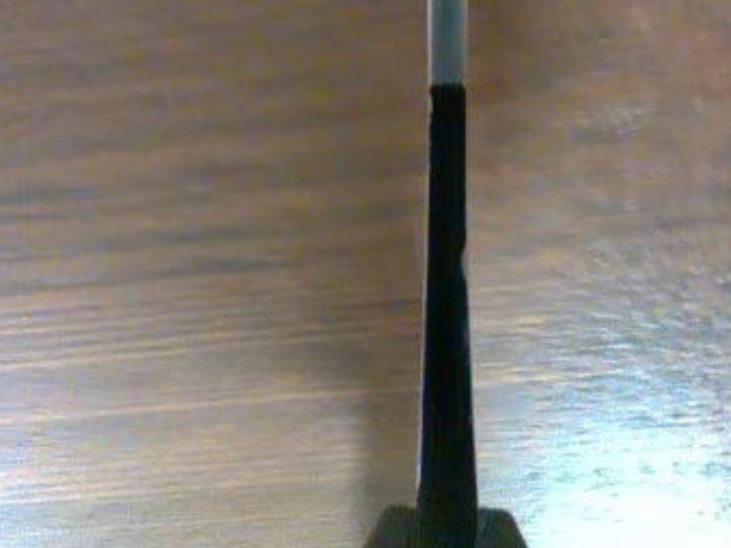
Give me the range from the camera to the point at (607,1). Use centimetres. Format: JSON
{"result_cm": 9.6}
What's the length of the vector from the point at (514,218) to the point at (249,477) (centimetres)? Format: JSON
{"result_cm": 6.3}
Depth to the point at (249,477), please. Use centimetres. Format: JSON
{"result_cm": 12.2}
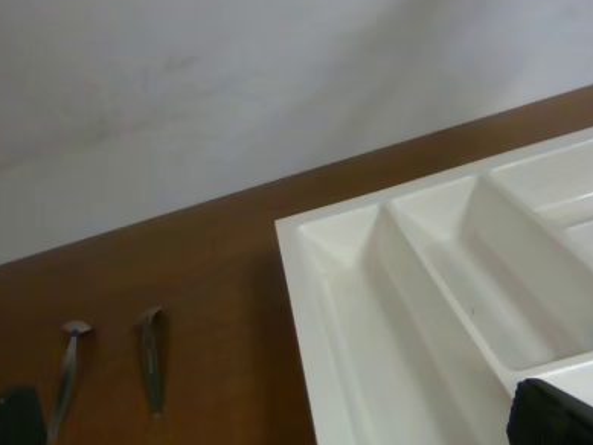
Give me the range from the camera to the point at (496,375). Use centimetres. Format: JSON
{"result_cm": 24.3}
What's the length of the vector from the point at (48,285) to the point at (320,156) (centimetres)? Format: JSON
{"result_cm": 36.2}
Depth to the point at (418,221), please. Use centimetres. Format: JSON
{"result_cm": 42.3}
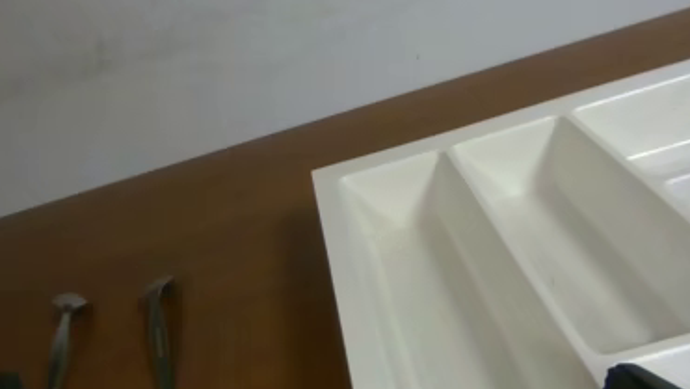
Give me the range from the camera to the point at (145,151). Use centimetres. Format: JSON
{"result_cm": 61.3}
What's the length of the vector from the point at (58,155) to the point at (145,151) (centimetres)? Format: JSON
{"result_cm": 8.8}
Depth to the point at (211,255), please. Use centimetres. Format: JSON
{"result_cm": 45.7}
